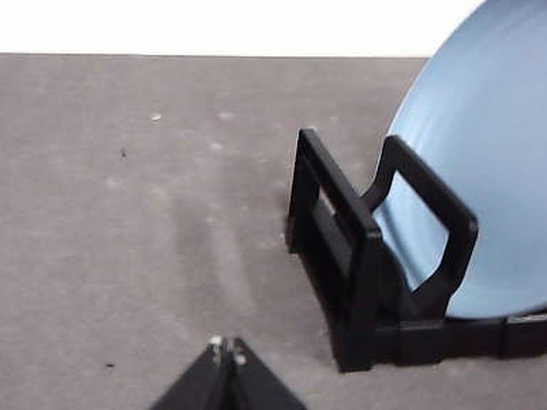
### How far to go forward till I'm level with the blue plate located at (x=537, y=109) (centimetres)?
23.1 centimetres

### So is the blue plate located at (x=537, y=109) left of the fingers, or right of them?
right

